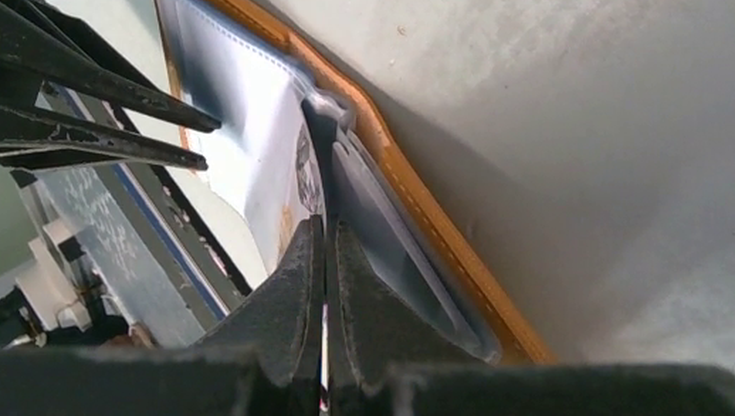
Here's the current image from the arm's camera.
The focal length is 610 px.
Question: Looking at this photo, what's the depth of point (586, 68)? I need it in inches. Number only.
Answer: 3.8

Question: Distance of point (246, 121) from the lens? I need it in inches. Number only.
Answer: 7.1

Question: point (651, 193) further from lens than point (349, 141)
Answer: no

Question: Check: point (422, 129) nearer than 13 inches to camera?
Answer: yes

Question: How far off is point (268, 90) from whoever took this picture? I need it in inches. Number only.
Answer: 6.3

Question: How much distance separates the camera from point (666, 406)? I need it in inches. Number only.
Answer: 1.3

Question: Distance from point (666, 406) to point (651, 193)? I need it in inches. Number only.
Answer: 2.9

